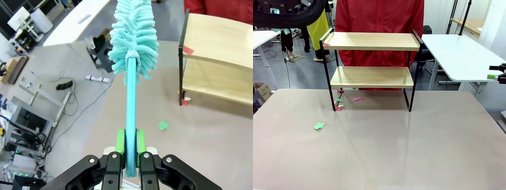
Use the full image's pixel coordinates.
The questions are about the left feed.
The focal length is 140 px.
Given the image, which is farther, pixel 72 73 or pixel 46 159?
pixel 72 73

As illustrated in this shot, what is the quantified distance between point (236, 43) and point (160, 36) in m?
1.980

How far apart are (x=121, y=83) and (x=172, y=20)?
2.050 meters

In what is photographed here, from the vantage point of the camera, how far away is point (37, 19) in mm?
3356

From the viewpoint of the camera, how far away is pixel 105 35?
211.4 cm

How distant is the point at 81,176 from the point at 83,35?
10.419 feet

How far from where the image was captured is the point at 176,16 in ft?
7.261

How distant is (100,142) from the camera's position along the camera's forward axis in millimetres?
666

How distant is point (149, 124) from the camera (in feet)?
2.064

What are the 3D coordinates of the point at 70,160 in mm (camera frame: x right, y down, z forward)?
(-747, 802, 1604)

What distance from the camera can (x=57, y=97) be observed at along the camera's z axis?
7.139 feet

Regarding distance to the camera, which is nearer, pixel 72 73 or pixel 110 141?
pixel 110 141

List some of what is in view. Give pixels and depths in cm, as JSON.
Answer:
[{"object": "fluffy teal duster", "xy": [132, 35], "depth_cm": 16.4}]

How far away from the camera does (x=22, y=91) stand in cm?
264.1

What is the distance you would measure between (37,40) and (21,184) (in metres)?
4.323

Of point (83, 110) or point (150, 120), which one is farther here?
point (83, 110)

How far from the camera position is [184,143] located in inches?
21.50

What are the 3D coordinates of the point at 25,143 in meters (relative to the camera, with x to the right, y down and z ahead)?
(-1.454, 0.632, 1.560)
